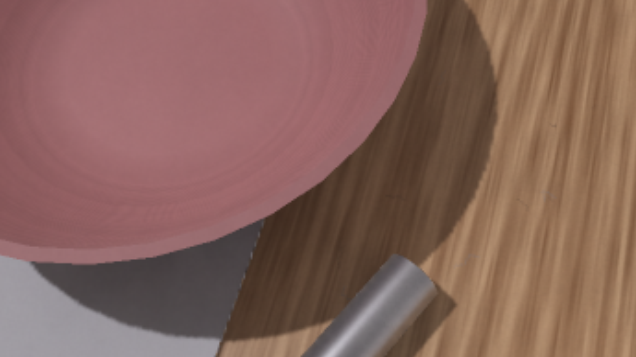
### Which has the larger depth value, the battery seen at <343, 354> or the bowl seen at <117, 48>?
the bowl

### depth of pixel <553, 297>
0.163 m

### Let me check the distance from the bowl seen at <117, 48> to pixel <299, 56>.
0.052 m

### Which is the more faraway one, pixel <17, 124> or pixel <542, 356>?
pixel <17, 124>

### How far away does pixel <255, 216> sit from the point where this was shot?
0.136 m

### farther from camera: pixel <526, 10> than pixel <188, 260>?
yep

